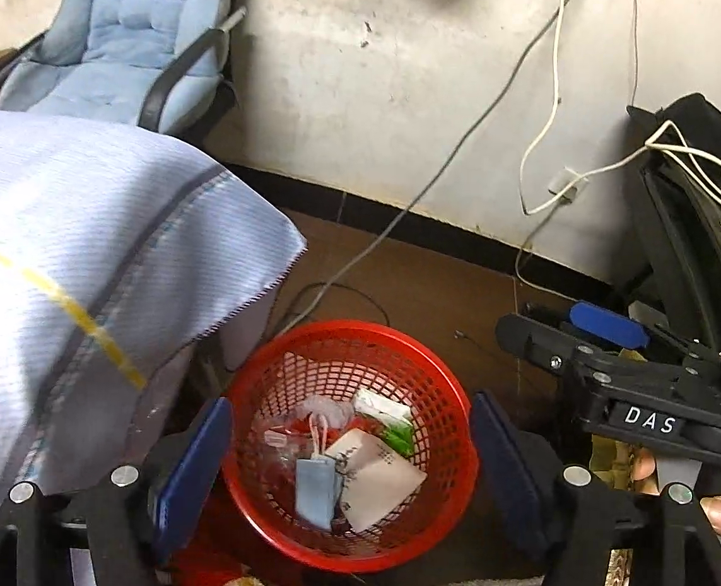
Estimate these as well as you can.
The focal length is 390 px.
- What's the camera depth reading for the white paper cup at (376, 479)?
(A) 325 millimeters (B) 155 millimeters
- A
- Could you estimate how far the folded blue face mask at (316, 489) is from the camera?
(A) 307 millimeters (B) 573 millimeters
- A
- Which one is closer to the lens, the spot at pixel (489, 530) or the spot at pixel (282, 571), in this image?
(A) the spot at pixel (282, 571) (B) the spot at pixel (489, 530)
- A
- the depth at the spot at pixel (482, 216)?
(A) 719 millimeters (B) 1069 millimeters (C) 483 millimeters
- B
